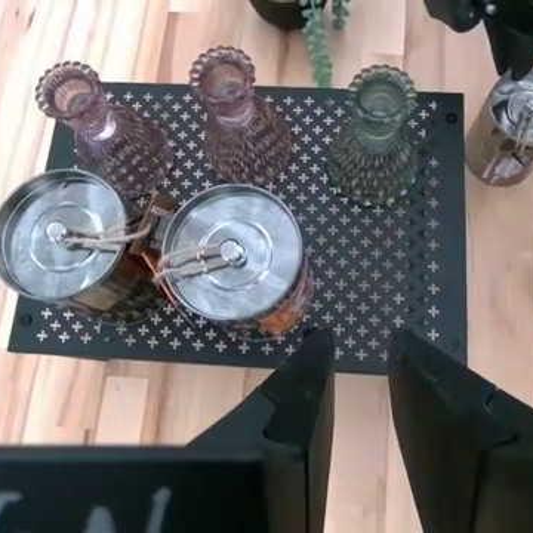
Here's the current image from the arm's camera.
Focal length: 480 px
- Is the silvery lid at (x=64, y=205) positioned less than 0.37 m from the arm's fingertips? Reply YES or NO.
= YES
